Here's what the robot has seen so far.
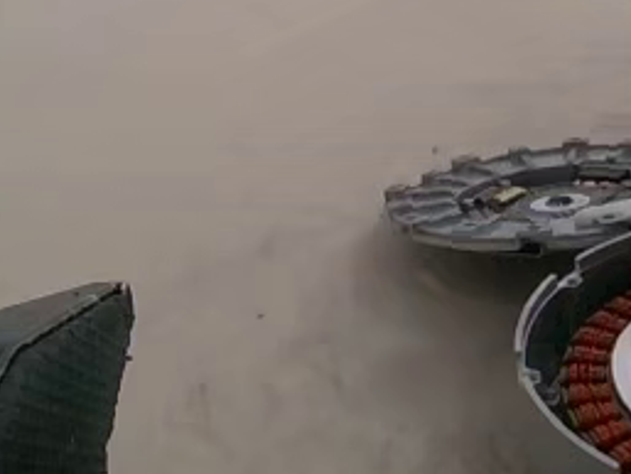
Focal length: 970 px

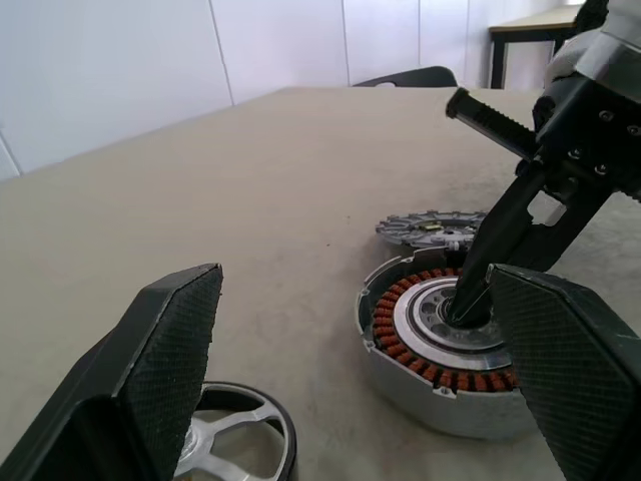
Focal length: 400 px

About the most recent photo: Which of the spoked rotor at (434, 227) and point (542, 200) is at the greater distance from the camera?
The spoked rotor at (434, 227).
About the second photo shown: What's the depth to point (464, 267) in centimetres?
17.6 cm.
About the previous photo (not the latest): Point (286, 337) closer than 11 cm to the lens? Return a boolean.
False
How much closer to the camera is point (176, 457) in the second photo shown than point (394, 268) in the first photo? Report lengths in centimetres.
19.9 cm.
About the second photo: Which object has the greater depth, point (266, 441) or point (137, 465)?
Point (266, 441).
